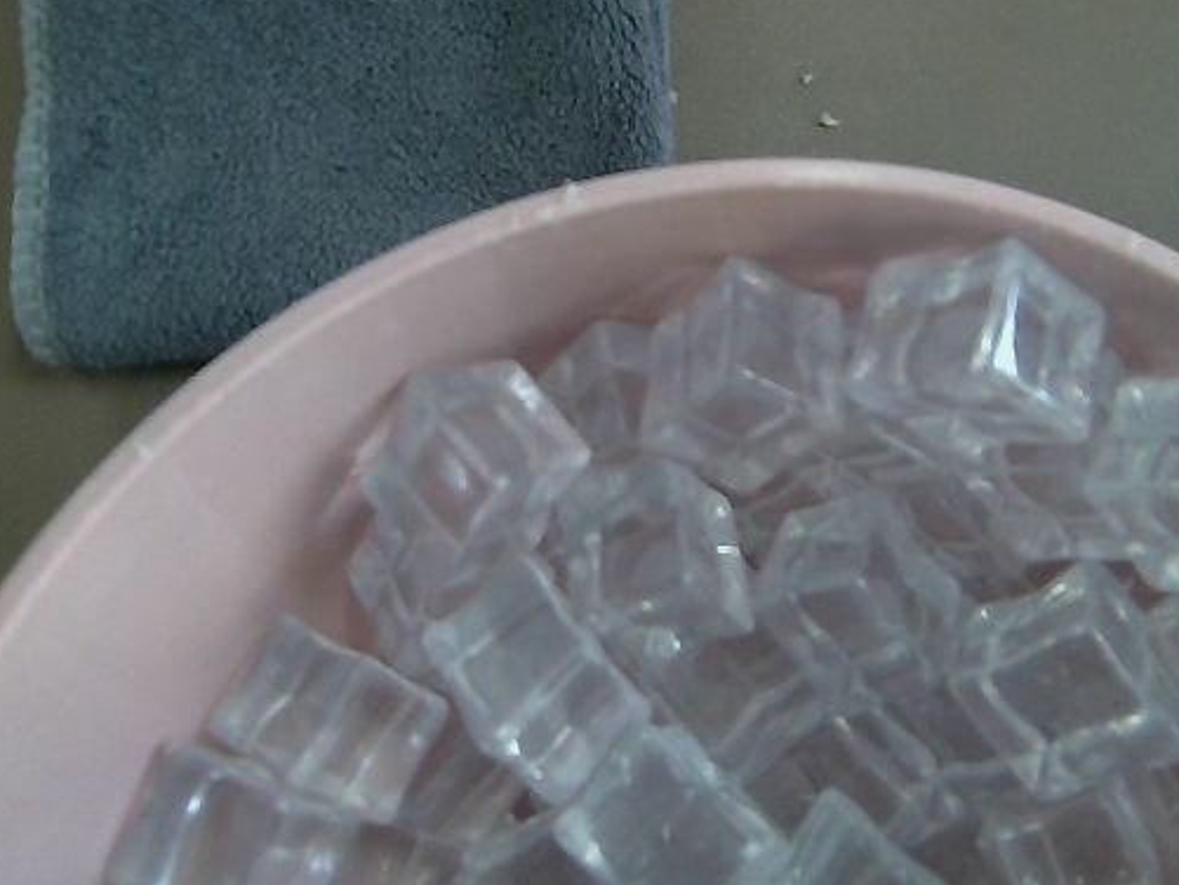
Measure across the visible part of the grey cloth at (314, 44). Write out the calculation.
Actual size ≈ 12.8 cm
Edges: (24, 76), (667, 6)
Apparent size = sqrt((667 - 24)^2 + (76 - 6)^2) = 647 px
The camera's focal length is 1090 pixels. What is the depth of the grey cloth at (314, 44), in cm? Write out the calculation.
Distance from the camera = focal length * actual size / apparent size = 1090 * 12.8 / 647 = 21.6 cm
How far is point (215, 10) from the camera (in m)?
0.215
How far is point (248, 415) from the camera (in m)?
0.135
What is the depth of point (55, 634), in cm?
12.7
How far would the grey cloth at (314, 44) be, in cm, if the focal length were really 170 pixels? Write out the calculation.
Distance from the camera = focal length * actual size / apparent size = 170 * 12.8 / 647 = 3.4 cm
